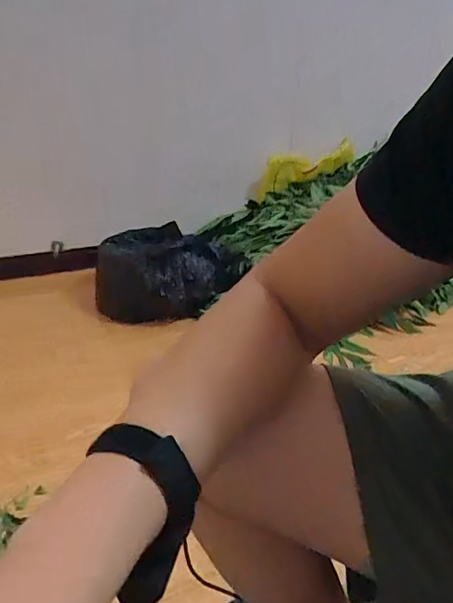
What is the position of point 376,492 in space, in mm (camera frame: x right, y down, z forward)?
(124, 158, 392)

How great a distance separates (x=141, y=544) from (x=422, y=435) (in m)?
0.25

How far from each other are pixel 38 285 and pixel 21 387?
16.54 inches

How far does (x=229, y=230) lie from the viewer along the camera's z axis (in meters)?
1.67

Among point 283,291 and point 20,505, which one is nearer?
point 283,291

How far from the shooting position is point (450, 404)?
0.39 m

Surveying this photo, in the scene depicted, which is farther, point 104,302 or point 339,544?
point 104,302

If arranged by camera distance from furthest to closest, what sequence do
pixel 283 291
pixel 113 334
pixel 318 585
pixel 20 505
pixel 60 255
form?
pixel 60 255 → pixel 113 334 → pixel 20 505 → pixel 318 585 → pixel 283 291

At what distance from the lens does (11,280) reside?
4.942 ft

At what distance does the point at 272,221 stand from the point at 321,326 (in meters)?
1.24

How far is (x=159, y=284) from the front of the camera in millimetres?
1311

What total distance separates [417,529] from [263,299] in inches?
8.81

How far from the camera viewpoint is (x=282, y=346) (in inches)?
14.92

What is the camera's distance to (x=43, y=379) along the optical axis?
118.3cm

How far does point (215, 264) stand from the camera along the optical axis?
1443mm

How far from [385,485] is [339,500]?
39mm

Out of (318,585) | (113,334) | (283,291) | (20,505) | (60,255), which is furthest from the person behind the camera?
(60,255)

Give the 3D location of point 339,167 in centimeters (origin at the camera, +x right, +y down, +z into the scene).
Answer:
(42.9, -50.8, 179.4)

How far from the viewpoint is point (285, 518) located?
38.9 cm

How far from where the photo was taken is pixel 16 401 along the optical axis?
1149mm

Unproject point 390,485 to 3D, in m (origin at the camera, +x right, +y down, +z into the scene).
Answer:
(0.135, 0.152, 0.391)

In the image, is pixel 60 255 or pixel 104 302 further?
pixel 60 255

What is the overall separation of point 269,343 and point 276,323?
1.7 centimetres
